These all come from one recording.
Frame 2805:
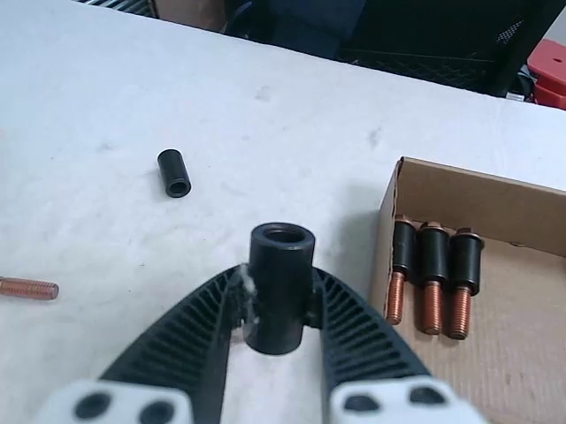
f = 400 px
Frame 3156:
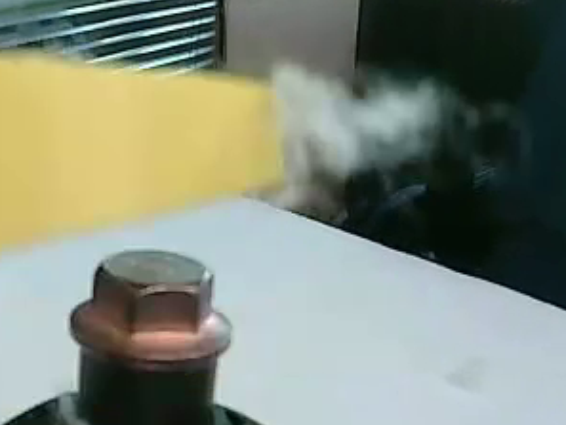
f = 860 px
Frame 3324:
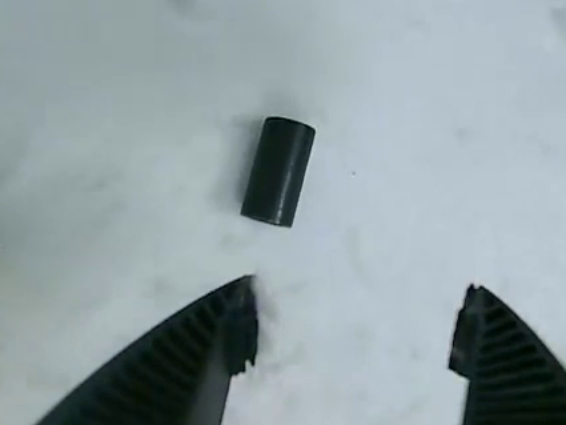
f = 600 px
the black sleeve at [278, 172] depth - 18.7 centimeters
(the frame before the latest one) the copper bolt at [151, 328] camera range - 11.5 centimeters
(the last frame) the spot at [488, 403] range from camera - 9.1 centimeters
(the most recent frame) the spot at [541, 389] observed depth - 9.5 centimeters
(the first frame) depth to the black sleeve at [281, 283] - 12.3 centimeters
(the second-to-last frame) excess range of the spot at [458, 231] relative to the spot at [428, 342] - 33.3 centimeters
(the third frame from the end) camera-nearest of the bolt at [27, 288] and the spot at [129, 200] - The bolt at [27, 288]
